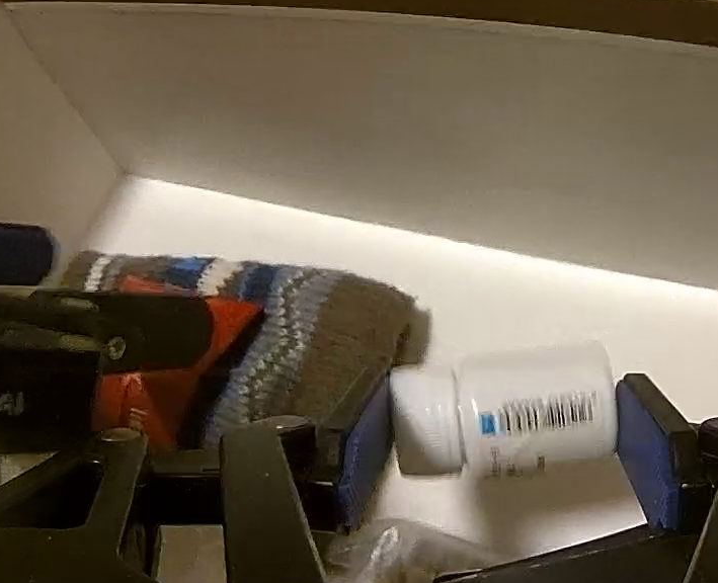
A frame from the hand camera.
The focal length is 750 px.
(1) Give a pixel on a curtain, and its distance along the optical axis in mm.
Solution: Not in the image
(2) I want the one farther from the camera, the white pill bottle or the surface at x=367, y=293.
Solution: surface at x=367, y=293
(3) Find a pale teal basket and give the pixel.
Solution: Pale teal basket not visible
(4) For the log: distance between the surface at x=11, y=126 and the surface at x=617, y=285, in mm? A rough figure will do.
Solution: 222
